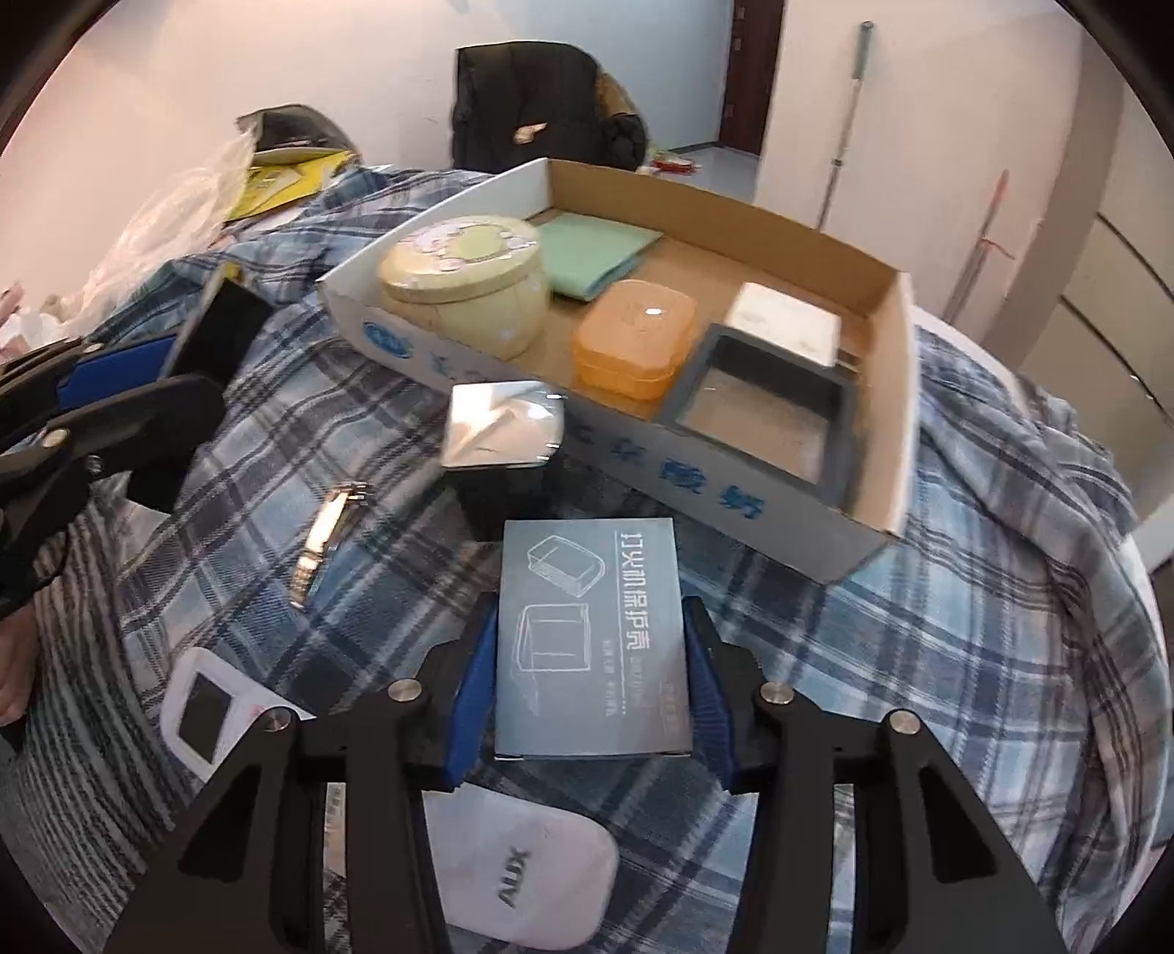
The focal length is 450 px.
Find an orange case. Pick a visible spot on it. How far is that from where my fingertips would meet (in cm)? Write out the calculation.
Where the fingertips would meet: pixel (588, 614), depth ≈ 12.9 cm
Orange case: pixel (635, 338), depth ≈ 16.6 cm
Ahead = object depth - fingertip depth = 16.6 - 12.9 = 3.7 cm
Right of the fingertips ≈ 1.8 cm
Down from the fingertips ≈ -9.5 cm
Straight-line distance = √(ahead² + right² + down²) = √(3.7² + 1.8² + (-9.5)²) = 10.4 cm
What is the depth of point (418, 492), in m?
0.15
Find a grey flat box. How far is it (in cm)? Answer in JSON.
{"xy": [591, 639], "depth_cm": 10.3}
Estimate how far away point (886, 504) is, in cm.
10.9
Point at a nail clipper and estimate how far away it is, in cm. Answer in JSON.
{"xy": [323, 536], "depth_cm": 13.7}
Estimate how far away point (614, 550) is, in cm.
11.6
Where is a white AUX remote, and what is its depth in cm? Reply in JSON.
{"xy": [522, 874], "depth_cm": 7.4}
